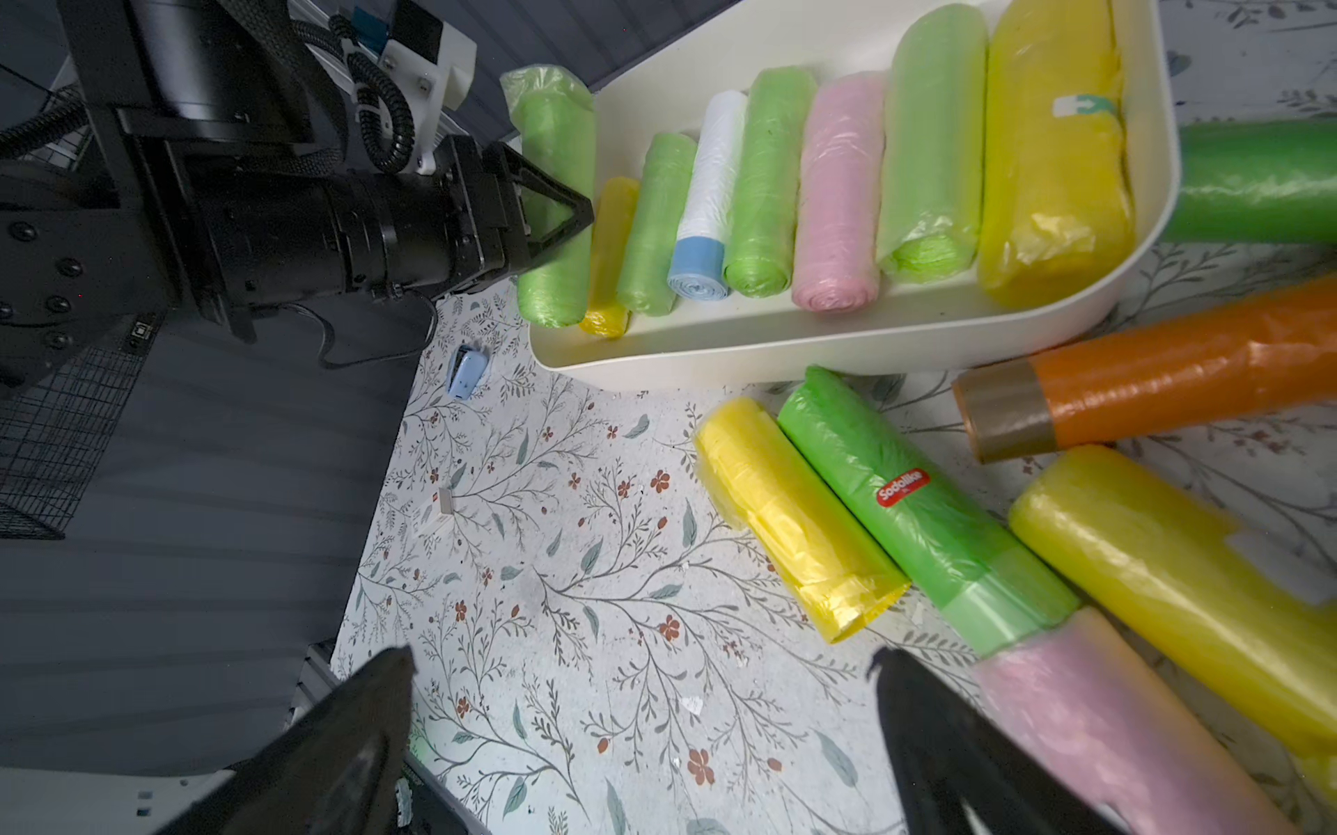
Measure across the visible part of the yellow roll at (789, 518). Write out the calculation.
True span ≈ 4.4 cm
Endpoints: (762, 542), (827, 487)
Span in pixels = sqrt((827 - 762)^2 + (542 - 487)^2) = 85 px
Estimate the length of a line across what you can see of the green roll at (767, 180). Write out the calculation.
True span ≈ 4.1 cm
Endpoints: (737, 177), (798, 185)
Span in pixels = sqrt((798 - 737)^2 + (185 - 177)^2) = 62 px
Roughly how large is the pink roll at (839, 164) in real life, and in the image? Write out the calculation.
True span ≈ 14.0 cm
Endpoints: (835, 310), (842, 78)
Span in pixels = sqrt((842 - 835)^2 + (310 - 78)^2) = 232 px
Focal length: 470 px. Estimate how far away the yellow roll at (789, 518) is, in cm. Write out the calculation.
Depth = focal length * true span / span in pixels = 470 * 4.4 / 85 = 24.3 cm
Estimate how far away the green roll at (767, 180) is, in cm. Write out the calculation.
Depth = focal length * true span / span in pixels = 470 * 4.1 / 62 = 31.1 cm
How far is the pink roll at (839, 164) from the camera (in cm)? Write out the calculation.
Depth = focal length * true span / span in pixels = 470 * 14.0 / 232 = 28.4 cm
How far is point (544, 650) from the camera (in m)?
0.38
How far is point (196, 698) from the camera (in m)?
0.55
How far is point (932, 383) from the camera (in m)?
0.27
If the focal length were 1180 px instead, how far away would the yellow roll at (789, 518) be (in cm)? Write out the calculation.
Depth = focal length * true span / span in pixels = 1180 * 4.4 / 85 = 61.1 cm
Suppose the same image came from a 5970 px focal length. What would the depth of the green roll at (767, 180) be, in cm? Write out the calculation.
Depth = focal length * true span / span in pixels = 5970 * 4.1 / 62 = 394.8 cm
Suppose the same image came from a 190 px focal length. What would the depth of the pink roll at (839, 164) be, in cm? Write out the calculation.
Depth = focal length * true span / span in pixels = 190 * 14.0 / 232 = 11.5 cm
